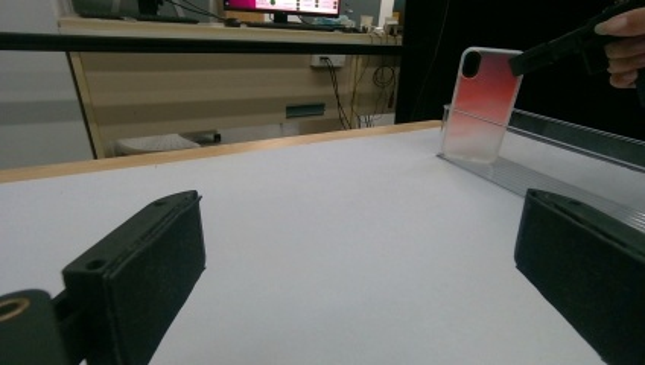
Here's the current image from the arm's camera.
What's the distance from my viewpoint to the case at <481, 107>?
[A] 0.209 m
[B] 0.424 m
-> [B]
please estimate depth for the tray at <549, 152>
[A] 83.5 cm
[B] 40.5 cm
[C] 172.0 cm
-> [B]
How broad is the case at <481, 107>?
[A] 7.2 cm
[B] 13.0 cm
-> [A]
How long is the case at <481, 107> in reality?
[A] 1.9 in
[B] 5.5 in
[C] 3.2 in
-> [B]
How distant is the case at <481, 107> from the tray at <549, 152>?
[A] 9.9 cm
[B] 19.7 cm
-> [A]
